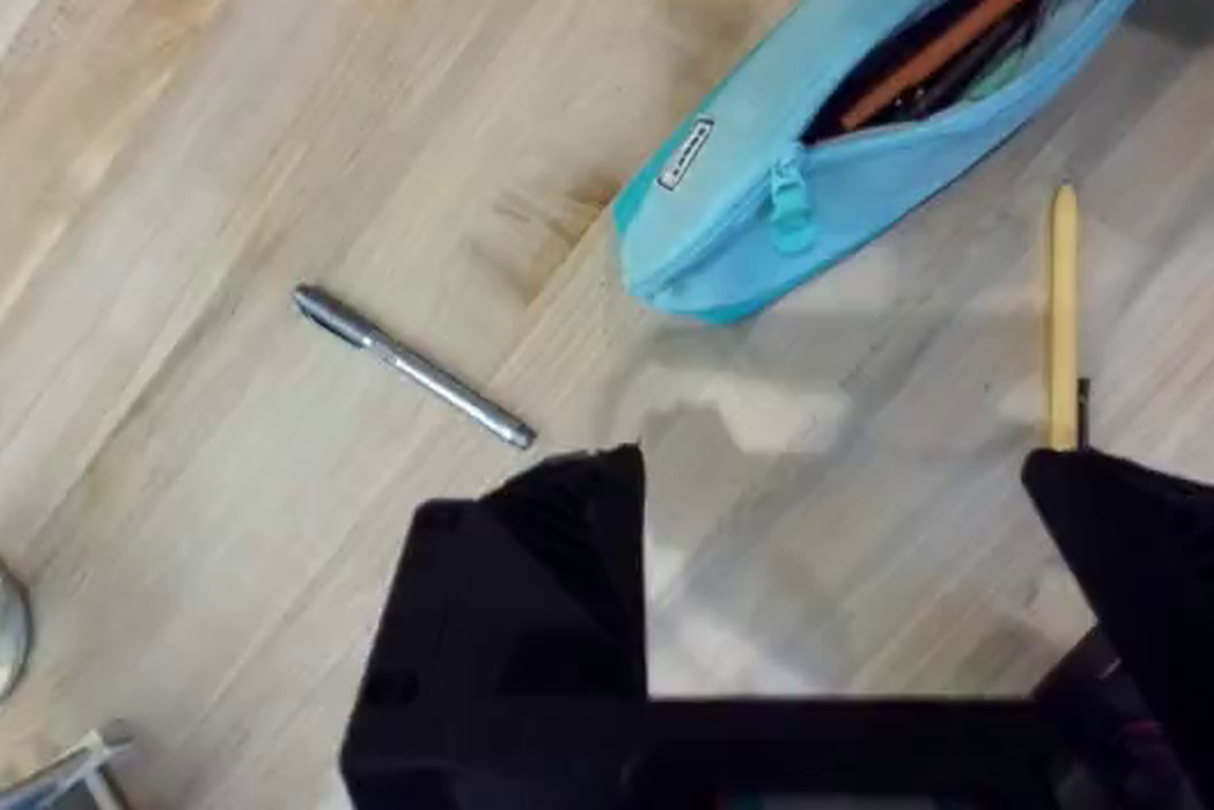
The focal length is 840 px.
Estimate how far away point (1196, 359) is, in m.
0.354
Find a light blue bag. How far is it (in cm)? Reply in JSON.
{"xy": [749, 205], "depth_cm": 30.7}
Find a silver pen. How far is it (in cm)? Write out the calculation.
Position in the image: (315, 301)
Edges: (297, 291), (529, 444)
Apparent span = sqrt((529 - 297)**2 + (444 - 291)**2) = 278 px
Physical span ~ 14.1 cm
Depth = focal length * physical span / apparent span = 840 * 14.1 / 278 = 42.6 cm
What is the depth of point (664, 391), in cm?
39.4
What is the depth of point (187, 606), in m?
0.442
